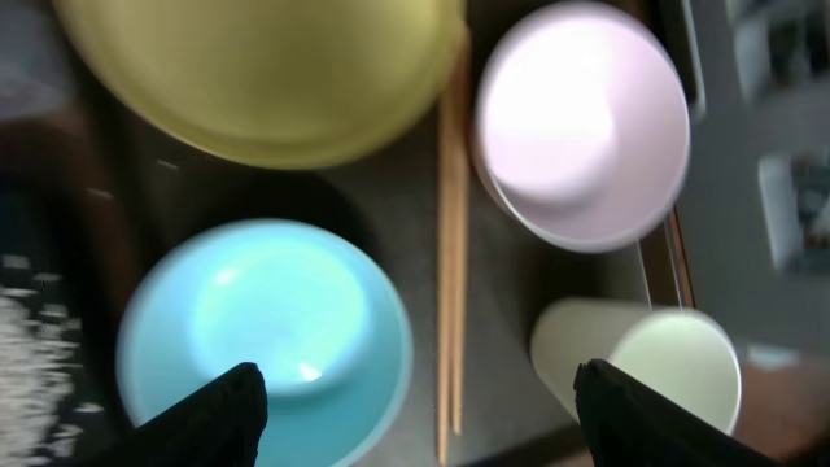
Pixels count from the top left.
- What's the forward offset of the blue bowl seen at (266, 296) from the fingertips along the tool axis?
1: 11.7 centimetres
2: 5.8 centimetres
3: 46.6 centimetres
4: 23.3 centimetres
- 1
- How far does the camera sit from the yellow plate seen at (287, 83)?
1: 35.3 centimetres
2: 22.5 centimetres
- 2
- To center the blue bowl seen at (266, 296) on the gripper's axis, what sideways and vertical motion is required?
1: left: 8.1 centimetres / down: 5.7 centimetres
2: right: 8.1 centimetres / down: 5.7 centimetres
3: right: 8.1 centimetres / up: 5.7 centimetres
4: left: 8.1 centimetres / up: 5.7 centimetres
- 1
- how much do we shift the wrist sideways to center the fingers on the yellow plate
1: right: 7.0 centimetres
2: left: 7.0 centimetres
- 2
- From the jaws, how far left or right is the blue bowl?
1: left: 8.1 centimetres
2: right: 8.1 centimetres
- 1
